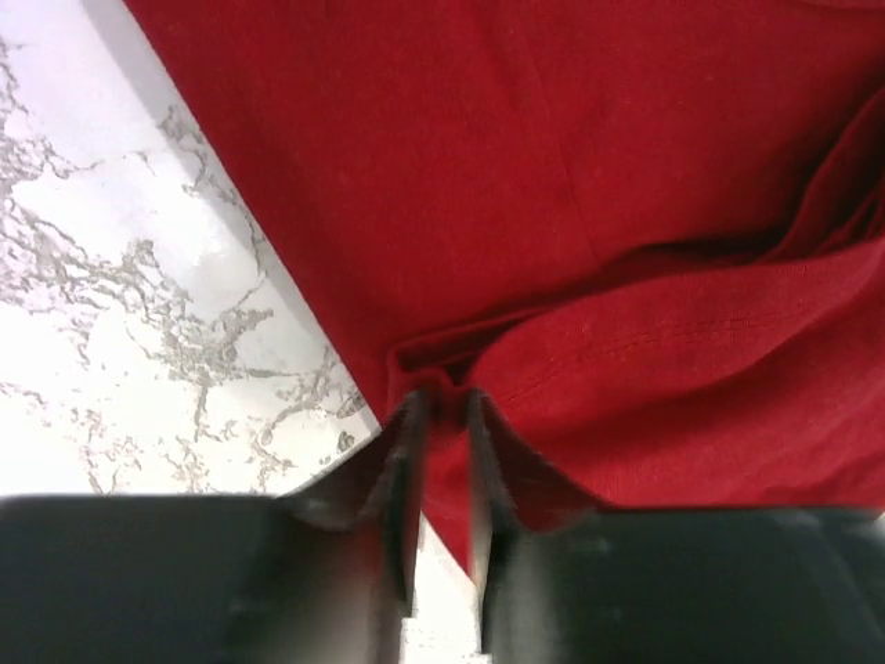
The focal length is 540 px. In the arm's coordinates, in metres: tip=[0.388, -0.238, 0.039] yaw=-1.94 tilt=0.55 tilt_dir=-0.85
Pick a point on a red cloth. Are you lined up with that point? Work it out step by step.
Red cloth: pixel (600, 213)
Where the gripper would land: (430, 376)
Gap right in the image: about 0.055 m
Gap up in the image: about 0.045 m
Image right, in the arm's axes = (cos(yaw), sin(yaw)) = (cos(-1.94), sin(-1.94)) = (-0.361, -0.933)
Image up, in the arm's axes = (-sin(yaw), cos(yaw)) = (0.933, -0.361)
Move = gap right * image right + gap up * image up = 0.055 * (-0.361, -0.933) + 0.045 * (0.933, -0.361) = (0.022, -0.068) m
Goal = tip + move = (0.388, -0.238) + (0.022, -0.068) = (0.410, -0.306) m
Length of the move = sqrt(0.022^2 + (-0.068)^2) = 0.071 m
Lined up (within 0.02 m)? 0.071 >= 0.02, so no
